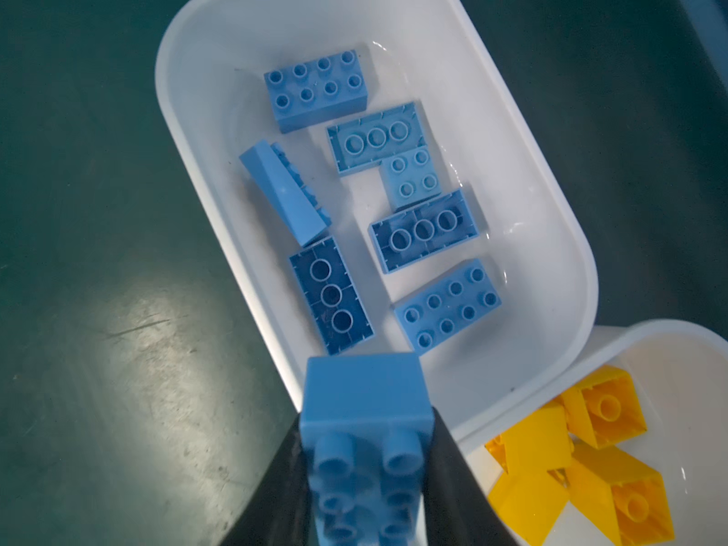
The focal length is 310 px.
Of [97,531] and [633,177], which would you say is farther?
[633,177]

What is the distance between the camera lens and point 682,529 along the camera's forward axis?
21.7cm

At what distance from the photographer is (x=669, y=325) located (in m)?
0.159

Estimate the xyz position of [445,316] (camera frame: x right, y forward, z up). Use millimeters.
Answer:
(52, 200, -25)

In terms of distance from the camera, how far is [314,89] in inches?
7.74

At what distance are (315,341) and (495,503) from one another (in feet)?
0.498

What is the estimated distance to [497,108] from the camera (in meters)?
0.164

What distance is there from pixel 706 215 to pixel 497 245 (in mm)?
171

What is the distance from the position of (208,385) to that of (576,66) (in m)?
0.350

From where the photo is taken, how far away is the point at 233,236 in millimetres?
151

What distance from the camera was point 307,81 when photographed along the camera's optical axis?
197 mm

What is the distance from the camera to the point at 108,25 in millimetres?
208

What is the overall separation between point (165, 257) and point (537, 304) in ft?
0.809

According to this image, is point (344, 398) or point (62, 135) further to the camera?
point (62, 135)

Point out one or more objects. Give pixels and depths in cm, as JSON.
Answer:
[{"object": "blue lego", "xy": [366, 426], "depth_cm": 7.3}]

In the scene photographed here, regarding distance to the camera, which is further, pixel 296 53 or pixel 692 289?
pixel 692 289

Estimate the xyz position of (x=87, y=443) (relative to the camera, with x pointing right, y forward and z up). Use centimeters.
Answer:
(-17.8, 20.1, -10.2)

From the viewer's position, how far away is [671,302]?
230mm
